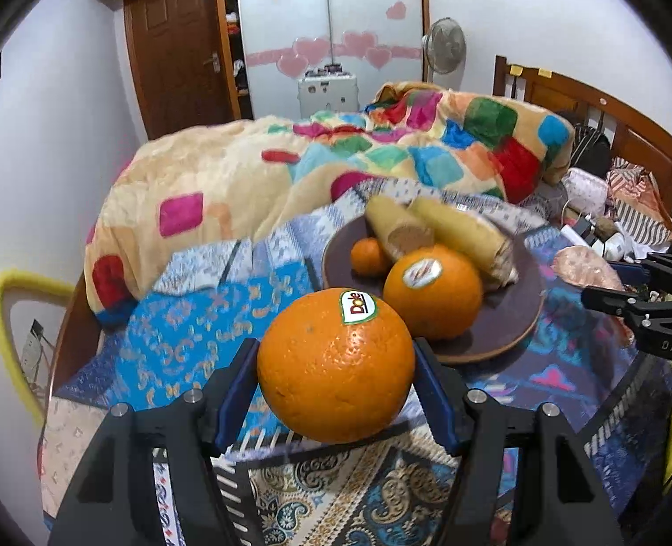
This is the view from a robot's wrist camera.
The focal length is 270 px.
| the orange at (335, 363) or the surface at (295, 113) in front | the orange at (335, 363) |
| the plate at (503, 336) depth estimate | 6.2 inches |
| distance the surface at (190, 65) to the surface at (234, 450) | 103.9 inches |
